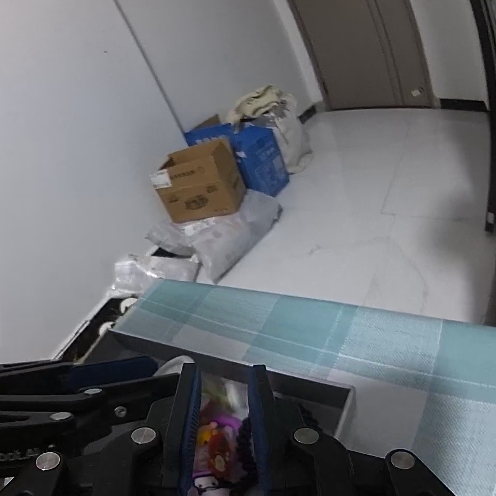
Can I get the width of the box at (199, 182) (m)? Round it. Around 0.29 m across.
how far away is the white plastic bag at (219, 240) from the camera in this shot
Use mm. Maybe 1003 mm.
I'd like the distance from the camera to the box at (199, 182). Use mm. About 1003 mm from the camera.
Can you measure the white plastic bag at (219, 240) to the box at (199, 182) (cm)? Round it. 21 cm
